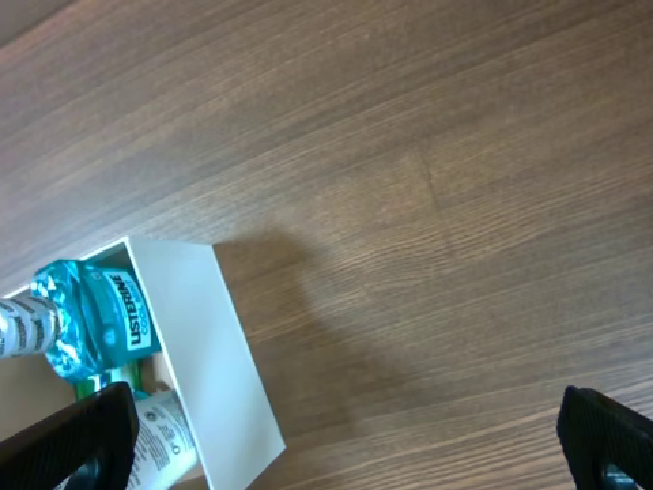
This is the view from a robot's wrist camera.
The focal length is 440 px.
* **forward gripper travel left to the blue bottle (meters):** 0.14
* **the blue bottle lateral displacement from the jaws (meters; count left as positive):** +0.17
